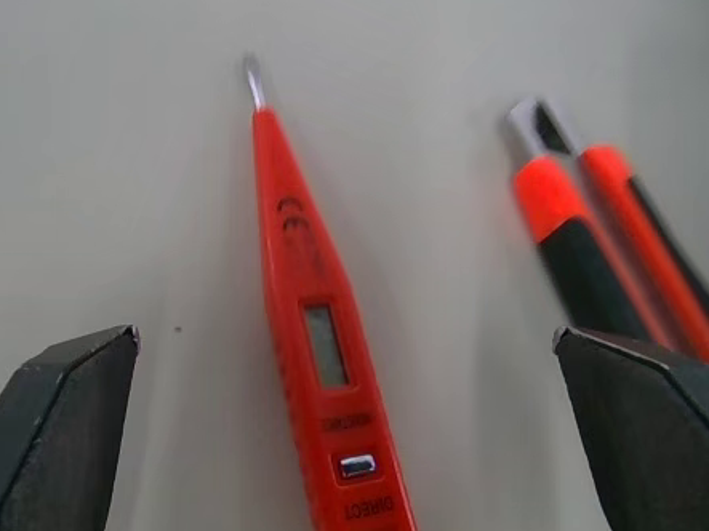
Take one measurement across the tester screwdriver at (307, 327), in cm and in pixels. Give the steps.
Real span ≈ 1.8 cm
Opposite edges: (272, 337), (359, 314)
Span in pixels = sqrt((359 - 272)^2 + (337 - 314)^2) = 90 px
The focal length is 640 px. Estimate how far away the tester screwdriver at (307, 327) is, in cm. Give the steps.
Distance = focal length * real span / span in pixels = 640 * 1.8 / 90 = 12.8 cm
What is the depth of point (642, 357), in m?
0.080
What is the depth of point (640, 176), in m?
0.175
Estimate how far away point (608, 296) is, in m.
0.146
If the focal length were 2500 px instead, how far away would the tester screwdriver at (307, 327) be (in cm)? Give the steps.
Distance = focal length * real span / span in pixels = 2500 * 1.8 / 90 = 50.0 cm
